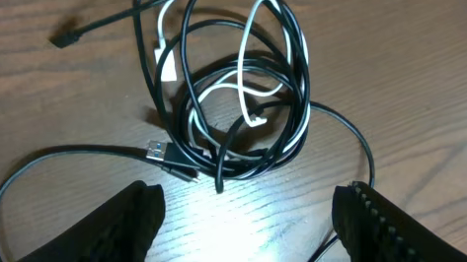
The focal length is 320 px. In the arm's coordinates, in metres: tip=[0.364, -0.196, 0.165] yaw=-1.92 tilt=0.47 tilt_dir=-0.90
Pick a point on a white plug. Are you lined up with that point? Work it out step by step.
White plug: pixel (170, 76)
Where the gripper would land: (195, 117)
Gap right in the image: about -0.018 m
Gap up in the image: about 0.033 m
Image right, in the arm's axes = (cos(yaw), sin(yaw)) = (cos(-1.92), sin(-1.92)) = (-0.342, -0.940)
Image up, in the arm's axes = (-sin(yaw), cos(yaw)) = (0.940, -0.342)
Move = gap right * image right + gap up * image up = -0.018 * (-0.342, -0.940) + 0.033 * (0.940, -0.342) = (0.037, 0.006) m
Target = tip + move = (0.364, -0.196) + (0.037, 0.006) = (0.401, -0.190) m
Length of the move = sqrt(0.037^2 + 0.006^2) = 0.037 m
Lined up (within 0.02 m)? 0.037 >= 0.02, so no
